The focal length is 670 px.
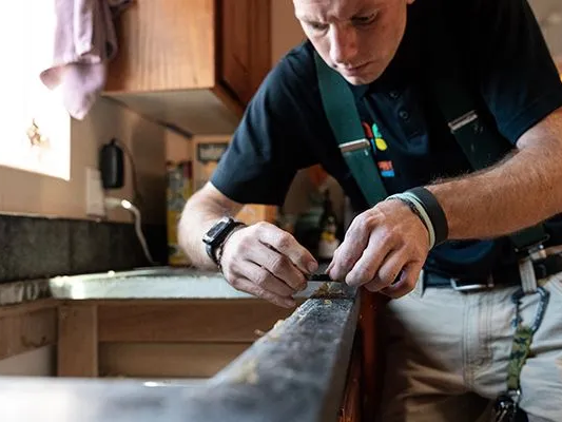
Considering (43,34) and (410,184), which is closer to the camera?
(410,184)

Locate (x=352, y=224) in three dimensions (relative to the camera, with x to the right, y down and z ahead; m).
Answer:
(0.08, 0.01, 0.72)

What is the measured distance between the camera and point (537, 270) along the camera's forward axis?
102 centimetres

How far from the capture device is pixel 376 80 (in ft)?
3.36

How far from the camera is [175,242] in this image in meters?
1.69

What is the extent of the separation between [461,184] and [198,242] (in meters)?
0.43

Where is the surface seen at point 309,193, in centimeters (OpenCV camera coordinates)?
(11, -7, 256)

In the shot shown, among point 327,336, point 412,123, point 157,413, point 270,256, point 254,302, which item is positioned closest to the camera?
point 157,413

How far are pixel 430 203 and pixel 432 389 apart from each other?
0.48 m

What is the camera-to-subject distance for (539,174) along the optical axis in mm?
814

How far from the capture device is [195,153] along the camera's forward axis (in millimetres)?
1780

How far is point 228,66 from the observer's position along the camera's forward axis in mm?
1484

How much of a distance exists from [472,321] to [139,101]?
88cm

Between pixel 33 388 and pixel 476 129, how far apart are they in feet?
2.60

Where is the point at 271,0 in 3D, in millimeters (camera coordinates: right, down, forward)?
(-34, -744, 2369)

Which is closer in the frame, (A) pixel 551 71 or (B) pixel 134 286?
(A) pixel 551 71

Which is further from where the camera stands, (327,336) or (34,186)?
(34,186)

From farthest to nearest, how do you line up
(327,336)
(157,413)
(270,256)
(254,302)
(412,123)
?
(254,302)
(412,123)
(270,256)
(327,336)
(157,413)

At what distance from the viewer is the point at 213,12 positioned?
1.36 m

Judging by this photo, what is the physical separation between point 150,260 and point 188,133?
0.54 m

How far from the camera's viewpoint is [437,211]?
729mm

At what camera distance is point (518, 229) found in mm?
811

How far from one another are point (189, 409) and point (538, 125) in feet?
2.46
